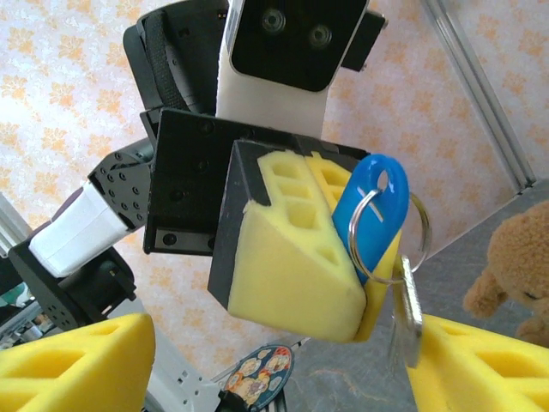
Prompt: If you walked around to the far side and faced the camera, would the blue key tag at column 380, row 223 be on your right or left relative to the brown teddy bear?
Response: Right

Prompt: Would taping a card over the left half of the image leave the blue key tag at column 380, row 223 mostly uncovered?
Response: Yes

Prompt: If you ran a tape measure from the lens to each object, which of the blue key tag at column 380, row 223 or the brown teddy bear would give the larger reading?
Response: The brown teddy bear

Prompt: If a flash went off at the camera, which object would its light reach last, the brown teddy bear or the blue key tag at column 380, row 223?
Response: The brown teddy bear

